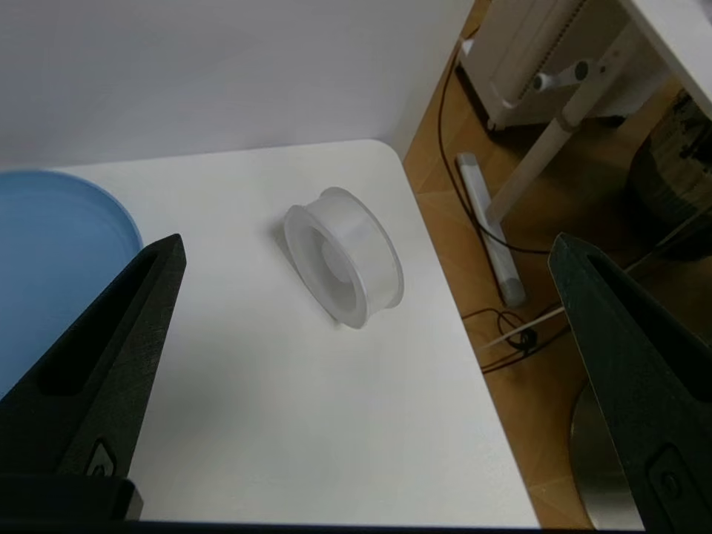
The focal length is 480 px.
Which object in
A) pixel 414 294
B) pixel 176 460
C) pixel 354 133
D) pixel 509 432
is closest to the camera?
pixel 176 460

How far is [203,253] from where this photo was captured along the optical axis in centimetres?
42.1

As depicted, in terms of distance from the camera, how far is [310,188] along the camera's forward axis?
1.580 ft

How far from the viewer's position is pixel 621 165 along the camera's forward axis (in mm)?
1626

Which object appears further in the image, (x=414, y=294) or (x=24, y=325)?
(x=414, y=294)

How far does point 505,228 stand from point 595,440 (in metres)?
0.58

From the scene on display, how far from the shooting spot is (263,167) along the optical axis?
0.48 metres

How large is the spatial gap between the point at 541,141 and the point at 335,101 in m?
0.76

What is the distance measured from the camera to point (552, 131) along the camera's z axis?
1054 millimetres

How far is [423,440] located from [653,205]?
49.40 inches

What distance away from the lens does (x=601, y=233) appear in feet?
4.77

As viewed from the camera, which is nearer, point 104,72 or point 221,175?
point 104,72

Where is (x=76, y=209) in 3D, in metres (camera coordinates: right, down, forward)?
(-0.244, -0.050, 0.403)

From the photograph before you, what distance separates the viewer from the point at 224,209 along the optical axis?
0.45 meters

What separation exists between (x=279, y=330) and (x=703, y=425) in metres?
0.35

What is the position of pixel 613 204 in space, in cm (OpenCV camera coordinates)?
(78.8, -19.2, 152.6)

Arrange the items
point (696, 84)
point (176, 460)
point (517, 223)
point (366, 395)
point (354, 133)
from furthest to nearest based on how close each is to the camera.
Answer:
point (517, 223) > point (696, 84) > point (354, 133) > point (366, 395) > point (176, 460)

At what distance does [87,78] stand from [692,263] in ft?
5.34

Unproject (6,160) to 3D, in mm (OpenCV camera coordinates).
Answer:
(-311, -95, 406)

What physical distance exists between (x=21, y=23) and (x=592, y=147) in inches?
66.27

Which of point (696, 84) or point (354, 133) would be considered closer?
point (354, 133)

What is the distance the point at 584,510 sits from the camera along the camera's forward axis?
3.510 ft

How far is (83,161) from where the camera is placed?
0.43 meters
